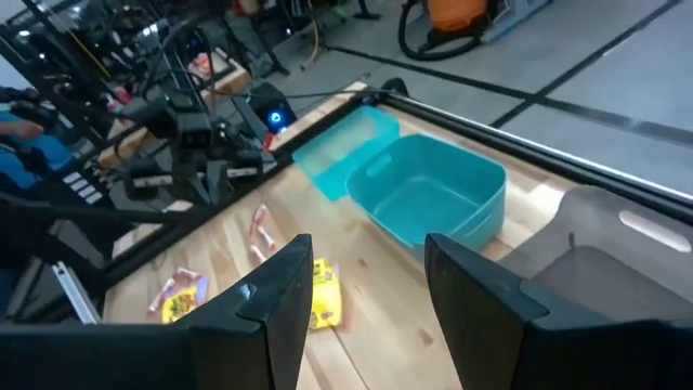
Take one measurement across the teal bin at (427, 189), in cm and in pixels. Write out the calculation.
Physical span ≈ 21.6 cm
Edges: (355, 170), (502, 222)
Span in the image = √((502 − 355)² + (222 − 170)²) = 156 px
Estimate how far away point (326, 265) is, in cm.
50.2
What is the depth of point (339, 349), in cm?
41.6
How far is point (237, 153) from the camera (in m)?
0.531
